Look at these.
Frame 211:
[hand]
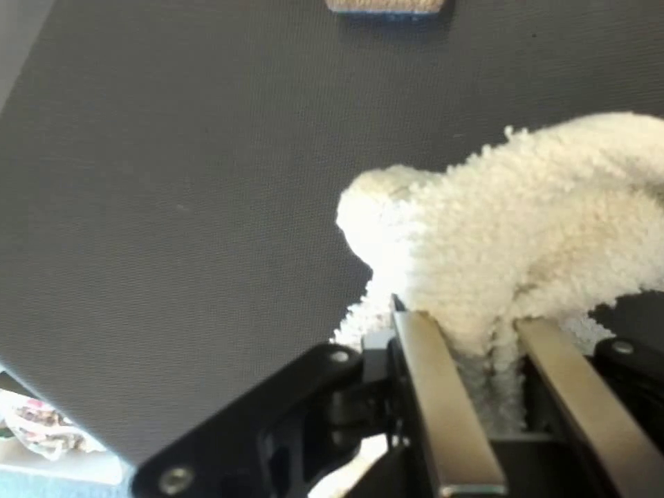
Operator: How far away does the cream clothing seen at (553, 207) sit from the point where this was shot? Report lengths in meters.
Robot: 0.125
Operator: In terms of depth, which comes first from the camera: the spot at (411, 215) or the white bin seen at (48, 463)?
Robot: spot at (411, 215)
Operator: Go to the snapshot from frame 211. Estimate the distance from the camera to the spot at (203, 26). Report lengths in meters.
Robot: 0.248
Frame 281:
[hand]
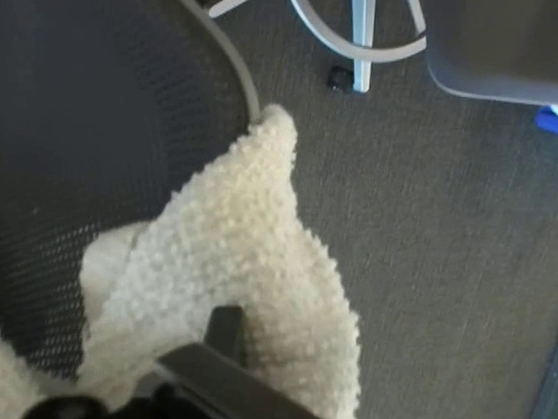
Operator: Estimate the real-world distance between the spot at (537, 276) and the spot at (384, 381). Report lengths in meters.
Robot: 0.644
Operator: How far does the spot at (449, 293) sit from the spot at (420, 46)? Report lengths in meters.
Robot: 0.860
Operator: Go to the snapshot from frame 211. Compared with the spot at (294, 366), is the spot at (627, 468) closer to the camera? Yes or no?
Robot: Yes
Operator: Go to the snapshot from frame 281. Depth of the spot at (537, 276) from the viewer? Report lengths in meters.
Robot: 2.088
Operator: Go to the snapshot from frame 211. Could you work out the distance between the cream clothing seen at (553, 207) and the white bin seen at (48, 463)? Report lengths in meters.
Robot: 1.546
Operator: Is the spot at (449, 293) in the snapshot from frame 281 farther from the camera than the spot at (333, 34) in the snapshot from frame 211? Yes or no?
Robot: Yes
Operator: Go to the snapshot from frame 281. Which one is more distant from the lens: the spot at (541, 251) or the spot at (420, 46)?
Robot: spot at (541, 251)
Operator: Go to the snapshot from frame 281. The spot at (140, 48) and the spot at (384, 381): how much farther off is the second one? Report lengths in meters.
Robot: 1.741
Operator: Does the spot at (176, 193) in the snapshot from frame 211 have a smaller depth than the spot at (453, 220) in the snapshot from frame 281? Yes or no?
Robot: Yes
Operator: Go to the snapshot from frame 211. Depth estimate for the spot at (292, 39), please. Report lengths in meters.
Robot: 0.239
